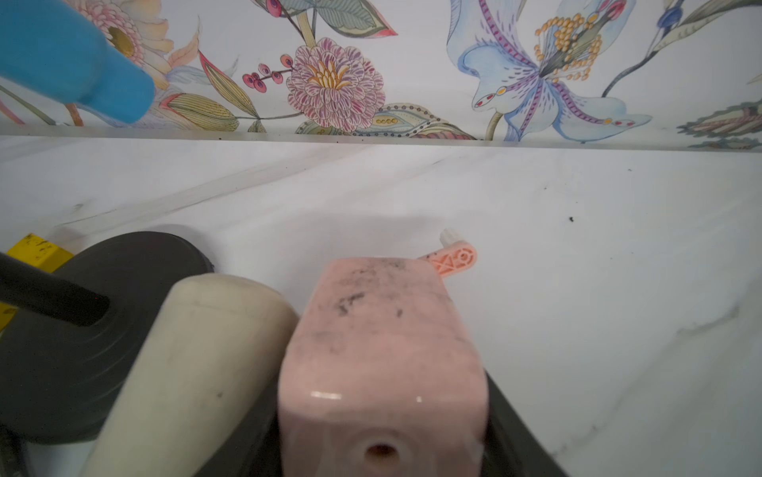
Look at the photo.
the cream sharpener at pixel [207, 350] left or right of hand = left
